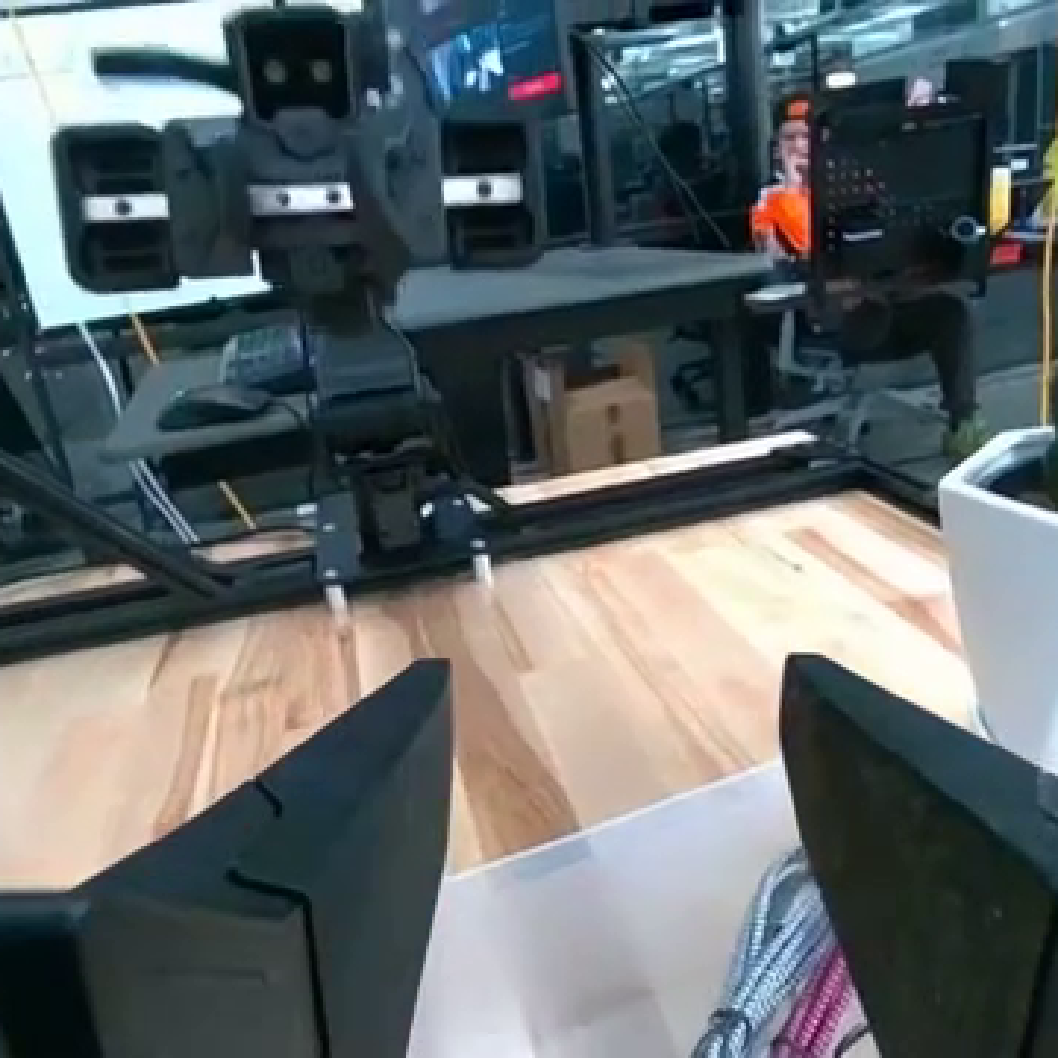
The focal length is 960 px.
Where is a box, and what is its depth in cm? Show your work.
Location: (589, 398)
Edges: (529, 417), (656, 395)
Size in pixels = sqrt((656 - 529)^2 + (417 - 395)^2) = 129 px
Physical size: about 47.4 cm
Distance from the camera = focal length * physical size / size in pixels = 960 * 47.4 / 129 = 352.7 cm
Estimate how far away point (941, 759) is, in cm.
7.7
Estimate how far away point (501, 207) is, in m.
0.40
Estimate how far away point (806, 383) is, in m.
3.43
